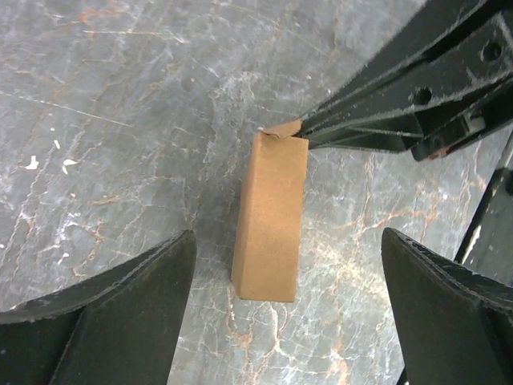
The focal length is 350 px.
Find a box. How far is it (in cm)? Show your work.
Position in the image: (270, 208)
Edges: (262, 300), (277, 126)
Size in the image = √((277 - 262)² + (300 - 126)²) = 175 px
Real size ≈ 8.5 cm
Depth = focal length × real size / size in the image = 350 × 8.5 / 175 = 17.0 cm
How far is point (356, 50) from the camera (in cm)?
35.6
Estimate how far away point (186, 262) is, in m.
0.134
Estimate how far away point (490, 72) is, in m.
0.134
